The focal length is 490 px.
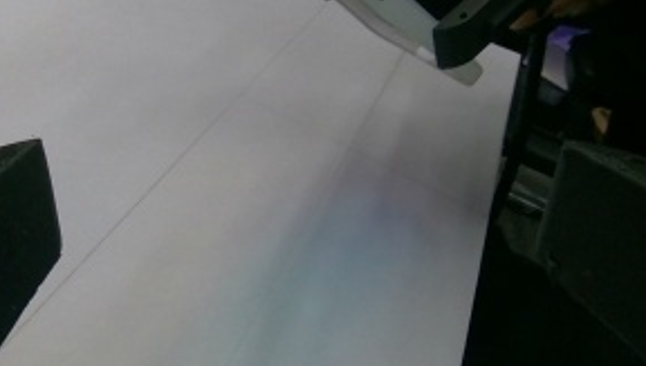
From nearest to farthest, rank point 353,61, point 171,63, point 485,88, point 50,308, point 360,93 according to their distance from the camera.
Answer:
point 50,308, point 171,63, point 360,93, point 353,61, point 485,88

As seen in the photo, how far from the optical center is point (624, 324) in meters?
0.077

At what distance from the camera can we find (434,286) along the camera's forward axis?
299 millimetres

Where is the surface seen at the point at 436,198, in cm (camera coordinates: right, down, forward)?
(7.8, 1.1, 35.3)

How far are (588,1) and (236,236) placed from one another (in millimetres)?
223

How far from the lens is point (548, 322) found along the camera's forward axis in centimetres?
30.9

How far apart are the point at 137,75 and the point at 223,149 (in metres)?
0.094

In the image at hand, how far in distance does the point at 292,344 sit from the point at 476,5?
0.570ft

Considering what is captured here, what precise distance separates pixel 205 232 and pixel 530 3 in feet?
0.628

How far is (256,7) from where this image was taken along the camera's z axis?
0.460 metres

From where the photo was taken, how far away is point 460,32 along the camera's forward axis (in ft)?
0.620

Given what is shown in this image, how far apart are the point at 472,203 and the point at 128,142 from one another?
24.1 cm

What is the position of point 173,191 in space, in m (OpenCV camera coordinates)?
(-0.091, 0.005, 0.287)

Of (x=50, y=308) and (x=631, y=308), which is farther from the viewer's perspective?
(x=50, y=308)

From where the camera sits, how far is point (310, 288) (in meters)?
0.272

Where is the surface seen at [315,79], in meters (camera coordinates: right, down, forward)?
(-0.008, -0.085, 0.408)

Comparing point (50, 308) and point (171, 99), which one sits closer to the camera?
point (50, 308)

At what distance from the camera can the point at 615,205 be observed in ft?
0.257

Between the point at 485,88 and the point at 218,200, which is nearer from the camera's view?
the point at 218,200

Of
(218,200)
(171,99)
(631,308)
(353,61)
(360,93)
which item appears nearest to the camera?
(631,308)

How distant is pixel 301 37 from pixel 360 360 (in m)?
0.300

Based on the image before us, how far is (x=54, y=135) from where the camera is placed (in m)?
0.288

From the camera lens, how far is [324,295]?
0.271 meters
